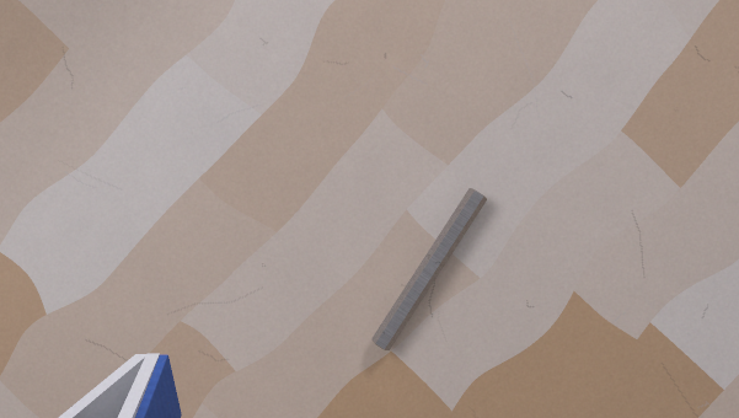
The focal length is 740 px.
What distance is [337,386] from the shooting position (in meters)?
0.21

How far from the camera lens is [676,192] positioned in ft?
0.67

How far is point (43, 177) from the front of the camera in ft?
0.71

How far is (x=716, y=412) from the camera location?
0.20 meters

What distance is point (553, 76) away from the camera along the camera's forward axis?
207 millimetres

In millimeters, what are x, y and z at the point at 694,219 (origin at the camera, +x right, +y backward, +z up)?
(91, -205, -3)

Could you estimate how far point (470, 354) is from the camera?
21.0 centimetres

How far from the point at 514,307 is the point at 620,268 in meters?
0.03

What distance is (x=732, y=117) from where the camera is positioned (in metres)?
0.20

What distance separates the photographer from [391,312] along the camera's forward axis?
20.7 centimetres

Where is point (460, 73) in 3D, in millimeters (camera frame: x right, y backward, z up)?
(26, -209, 39)

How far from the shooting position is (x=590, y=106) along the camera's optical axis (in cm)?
20.6

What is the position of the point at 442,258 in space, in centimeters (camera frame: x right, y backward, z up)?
(2.0, -20.5, -1.4)
